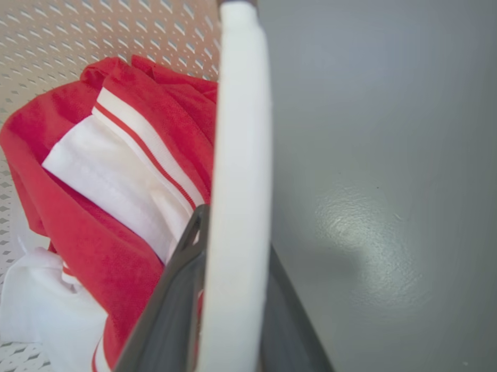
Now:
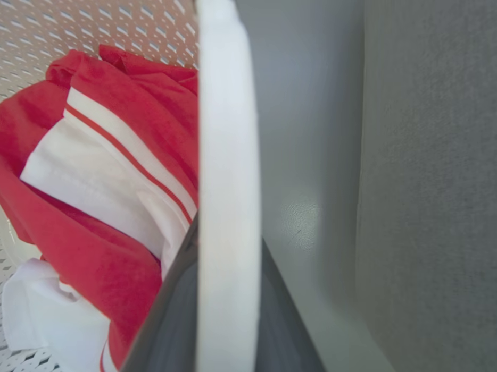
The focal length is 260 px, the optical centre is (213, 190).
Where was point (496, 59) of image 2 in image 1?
out of view
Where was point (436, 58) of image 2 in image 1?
out of view
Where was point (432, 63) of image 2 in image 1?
out of view
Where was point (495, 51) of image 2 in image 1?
out of view
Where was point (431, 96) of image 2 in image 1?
out of view
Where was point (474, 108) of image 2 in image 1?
out of view
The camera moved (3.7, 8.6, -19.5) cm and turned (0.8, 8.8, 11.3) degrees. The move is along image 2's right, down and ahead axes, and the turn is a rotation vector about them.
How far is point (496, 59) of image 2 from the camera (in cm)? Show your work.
Match in image 1: out of view, so can't triangulate
Depth: about 11.7 cm
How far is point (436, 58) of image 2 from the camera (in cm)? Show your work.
Match in image 1: out of view, so can't triangulate
Depth: about 15.9 cm
